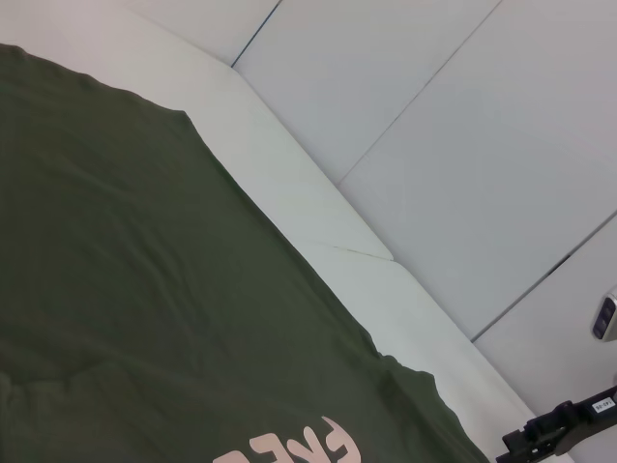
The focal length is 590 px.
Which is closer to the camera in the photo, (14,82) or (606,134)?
(14,82)

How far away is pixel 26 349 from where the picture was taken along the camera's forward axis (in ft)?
1.068

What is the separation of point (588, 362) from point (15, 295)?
0.815m

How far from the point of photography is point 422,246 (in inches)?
41.59

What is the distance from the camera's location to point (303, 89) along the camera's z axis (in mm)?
1244

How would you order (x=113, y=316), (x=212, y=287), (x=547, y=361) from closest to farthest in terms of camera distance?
(x=113, y=316) → (x=212, y=287) → (x=547, y=361)

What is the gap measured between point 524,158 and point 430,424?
56.3cm

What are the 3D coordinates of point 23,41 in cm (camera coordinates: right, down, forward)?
(-31.3, -21.0, 65.1)

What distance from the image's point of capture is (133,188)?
1.838ft

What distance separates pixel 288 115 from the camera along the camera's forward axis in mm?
1256

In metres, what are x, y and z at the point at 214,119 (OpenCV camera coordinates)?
(-0.148, -0.177, 0.927)

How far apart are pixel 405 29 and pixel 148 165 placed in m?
0.701

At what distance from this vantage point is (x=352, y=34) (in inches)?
47.09

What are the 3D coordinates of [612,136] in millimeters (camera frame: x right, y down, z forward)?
(466, -145, 919)

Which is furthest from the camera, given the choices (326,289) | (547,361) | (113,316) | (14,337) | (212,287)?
(547,361)

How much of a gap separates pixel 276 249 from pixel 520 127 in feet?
1.768

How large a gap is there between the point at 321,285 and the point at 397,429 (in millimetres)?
191

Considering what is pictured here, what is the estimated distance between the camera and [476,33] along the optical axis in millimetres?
1062

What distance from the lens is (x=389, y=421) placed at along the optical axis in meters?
0.546

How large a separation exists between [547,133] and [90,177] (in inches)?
29.25

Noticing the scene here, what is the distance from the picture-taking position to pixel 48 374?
32.3 centimetres

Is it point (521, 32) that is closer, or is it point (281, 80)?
point (521, 32)

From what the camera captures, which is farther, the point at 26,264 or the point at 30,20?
the point at 30,20
